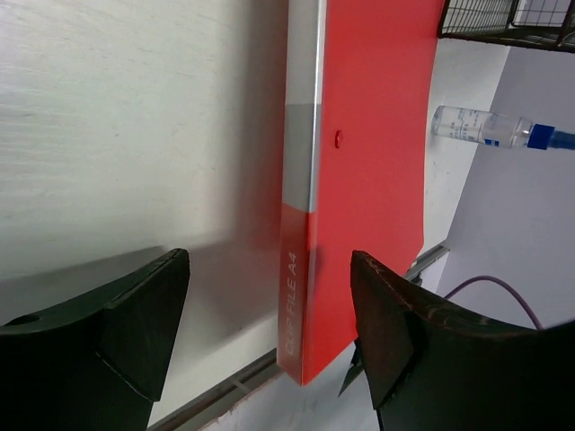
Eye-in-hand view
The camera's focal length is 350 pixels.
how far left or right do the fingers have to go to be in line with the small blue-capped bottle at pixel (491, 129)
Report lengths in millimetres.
The sideways correction needed to align the end effector with the small blue-capped bottle at pixel (491, 129) is 212 mm right.

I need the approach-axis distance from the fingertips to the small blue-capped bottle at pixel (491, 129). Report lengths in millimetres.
Depth-wise, along the approach, the small blue-capped bottle at pixel (491, 129) lies in front of the fingers by 206 mm.

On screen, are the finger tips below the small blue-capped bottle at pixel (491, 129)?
Yes.

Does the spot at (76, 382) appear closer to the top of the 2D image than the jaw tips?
No.

